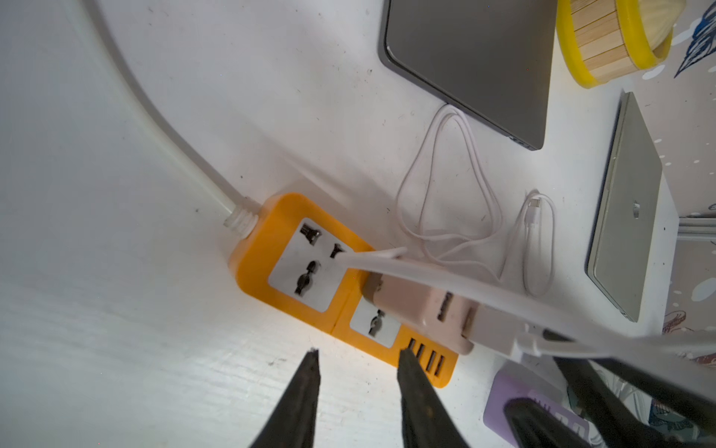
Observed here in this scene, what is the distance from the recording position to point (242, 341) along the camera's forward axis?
0.443ft

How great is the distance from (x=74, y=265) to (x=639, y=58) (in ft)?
1.674

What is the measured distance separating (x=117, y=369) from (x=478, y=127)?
0.938ft

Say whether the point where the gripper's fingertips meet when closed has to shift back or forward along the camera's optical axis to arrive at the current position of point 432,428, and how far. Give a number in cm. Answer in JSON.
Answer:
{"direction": "back", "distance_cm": 3.4}

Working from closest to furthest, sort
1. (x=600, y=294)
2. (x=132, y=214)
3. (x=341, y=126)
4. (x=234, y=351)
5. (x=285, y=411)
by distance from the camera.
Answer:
(x=285, y=411) < (x=132, y=214) < (x=234, y=351) < (x=341, y=126) < (x=600, y=294)

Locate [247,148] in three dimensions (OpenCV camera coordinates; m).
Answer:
(-0.059, -0.036, 0.135)

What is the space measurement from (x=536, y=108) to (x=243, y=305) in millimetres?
313

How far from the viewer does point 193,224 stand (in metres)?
0.123

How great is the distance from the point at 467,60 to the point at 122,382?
11.33 inches

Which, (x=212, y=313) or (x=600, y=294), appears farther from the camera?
(x=600, y=294)

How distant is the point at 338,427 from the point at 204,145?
17.9 cm

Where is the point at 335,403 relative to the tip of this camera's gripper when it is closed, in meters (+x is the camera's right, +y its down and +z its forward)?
(-0.014, 0.061, 0.068)

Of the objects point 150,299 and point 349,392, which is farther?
point 349,392

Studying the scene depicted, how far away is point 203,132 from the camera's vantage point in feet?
0.411

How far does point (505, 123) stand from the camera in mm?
233

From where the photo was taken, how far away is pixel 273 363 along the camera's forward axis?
0.470ft

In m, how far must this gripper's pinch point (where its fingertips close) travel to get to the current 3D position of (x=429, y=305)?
0.035

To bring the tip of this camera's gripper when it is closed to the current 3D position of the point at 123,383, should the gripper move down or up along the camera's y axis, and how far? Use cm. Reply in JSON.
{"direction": "down", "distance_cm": 1.8}

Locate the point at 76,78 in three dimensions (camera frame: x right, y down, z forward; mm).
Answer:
(-115, -54, 103)

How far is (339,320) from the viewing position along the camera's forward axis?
130 millimetres

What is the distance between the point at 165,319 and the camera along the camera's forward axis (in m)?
0.118

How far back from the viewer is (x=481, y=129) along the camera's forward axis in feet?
0.764

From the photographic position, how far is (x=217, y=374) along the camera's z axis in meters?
0.130

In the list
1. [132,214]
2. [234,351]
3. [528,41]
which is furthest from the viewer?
[528,41]

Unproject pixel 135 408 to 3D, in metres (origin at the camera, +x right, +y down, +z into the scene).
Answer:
(-0.100, 0.080, 0.114)

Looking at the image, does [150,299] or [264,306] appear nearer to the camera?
[150,299]

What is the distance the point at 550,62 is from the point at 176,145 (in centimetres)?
35.6
